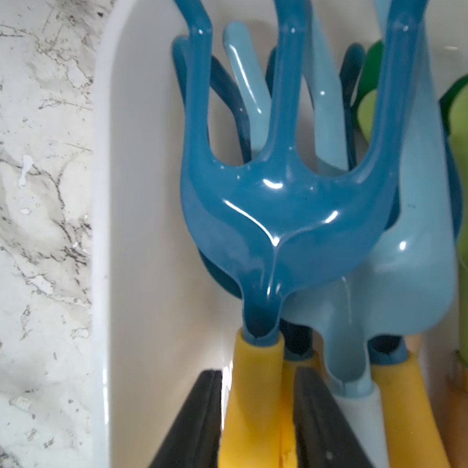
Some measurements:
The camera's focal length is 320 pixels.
In the left-right direction, how far is the light blue trowel at (406,249) from the fingers?
(A) 4.7 centimetres to the right
(B) 4.7 centimetres to the left
A
What distance separates the dark blue hand rake at (284,215) from the camera?
(A) 15.8 centimetres
(B) 5.2 centimetres
(C) 9.1 centimetres
C
Does the ray from the fingers go within 3 centimetres of the dark blue hand rake at (284,215)?
(A) No
(B) Yes
A
From the tips of the fingers, how far forward along the approach axis is the light blue trowel at (406,249) in centimeters?
1.8 centimetres
